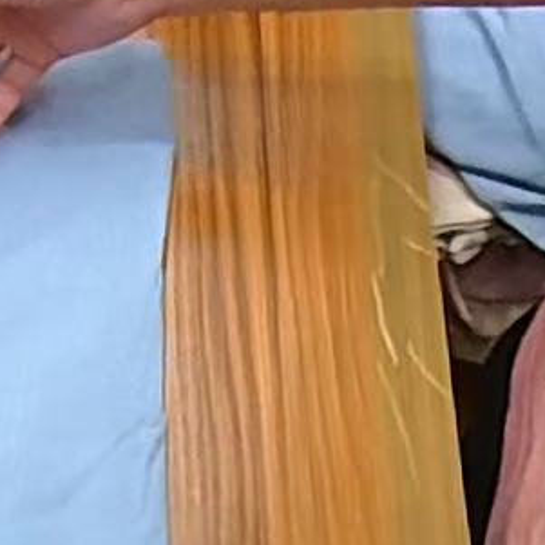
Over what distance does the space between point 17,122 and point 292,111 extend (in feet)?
0.448

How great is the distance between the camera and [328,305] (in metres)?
0.530

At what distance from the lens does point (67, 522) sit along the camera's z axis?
1.511 feet

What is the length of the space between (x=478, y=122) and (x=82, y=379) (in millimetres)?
426

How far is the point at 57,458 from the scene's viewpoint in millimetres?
468

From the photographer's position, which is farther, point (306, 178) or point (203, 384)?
point (306, 178)

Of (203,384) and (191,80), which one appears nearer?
(203,384)

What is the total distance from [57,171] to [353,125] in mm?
150

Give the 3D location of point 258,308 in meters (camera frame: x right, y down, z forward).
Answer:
(-0.007, 0.017, 0.524)

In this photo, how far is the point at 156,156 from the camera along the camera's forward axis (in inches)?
21.29

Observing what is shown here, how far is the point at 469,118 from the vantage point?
2.673ft

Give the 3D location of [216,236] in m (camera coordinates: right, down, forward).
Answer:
(-0.027, -0.017, 0.536)

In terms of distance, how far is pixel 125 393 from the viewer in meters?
0.482

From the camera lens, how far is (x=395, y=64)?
581 millimetres

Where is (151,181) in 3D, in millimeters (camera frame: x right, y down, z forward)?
(-58, -43, 537)

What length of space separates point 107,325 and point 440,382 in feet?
0.494

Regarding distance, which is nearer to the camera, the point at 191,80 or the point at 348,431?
the point at 348,431

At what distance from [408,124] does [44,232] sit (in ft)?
0.627

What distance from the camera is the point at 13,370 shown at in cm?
47.6

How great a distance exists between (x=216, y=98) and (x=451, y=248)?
13.65 inches

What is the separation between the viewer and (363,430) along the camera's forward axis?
19.83 inches
